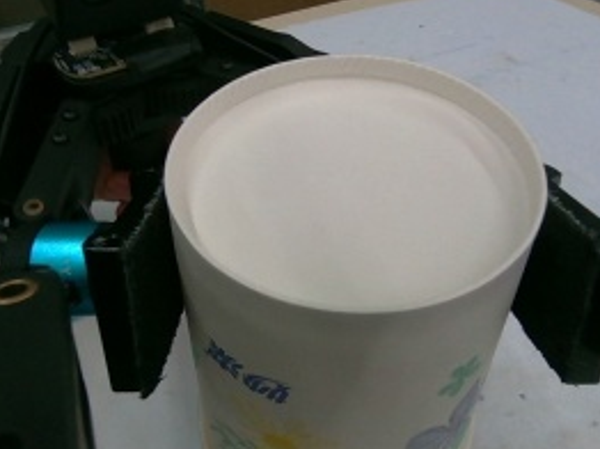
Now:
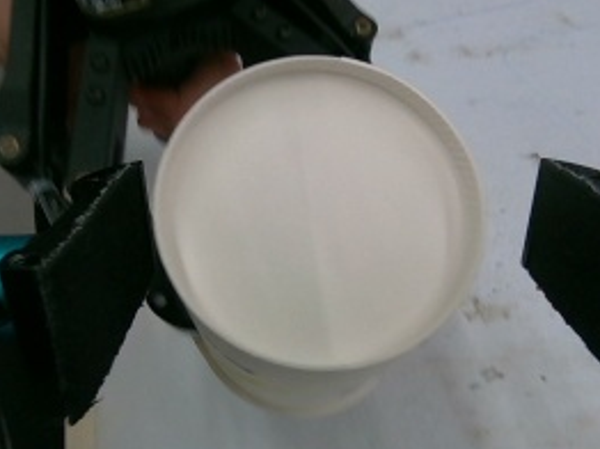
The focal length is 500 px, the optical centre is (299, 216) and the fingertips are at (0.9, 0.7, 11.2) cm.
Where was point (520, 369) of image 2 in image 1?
[499, 390]
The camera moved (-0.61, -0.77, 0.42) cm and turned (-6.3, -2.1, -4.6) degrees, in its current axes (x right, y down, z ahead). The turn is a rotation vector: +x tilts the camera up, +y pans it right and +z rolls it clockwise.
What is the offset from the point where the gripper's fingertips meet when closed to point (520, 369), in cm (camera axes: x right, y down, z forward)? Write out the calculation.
In image 1: (499, 390)
Lens distortion: small
Corrected for the turn = (499, 390) rotated by (6.3, 2.1, 4.6) degrees = (501, 348)
Disparity in y = 348 - 369 = -21 px
Pixels from centre = 348 - 216 = 132 px
Depth = (focal length * move down - pixels from centre * move ahead) / disparity = (500 * (-0.77) - 132 * 0.42) / (-21) = (-385 - 55.44) / (-21) = -440.44 / (-21) = 21.0 cm
Right of the camera = (x - centre x) * depth / focal length = (520 - 299) * 21.0 / 500 = 9.3 cm
Down from the camera = (y - centre y) * depth / focal length = (369 - 216) * 21.0 / 500 = 6.4 cm
Offset = (right, down, depth) - fingertips = (9.3, 6.4, 21.0) - (0.9, 0.7, 11.2) = (8.4, 5.7, 9.8) cm
If I closed now, would that point be between the fingertips? no
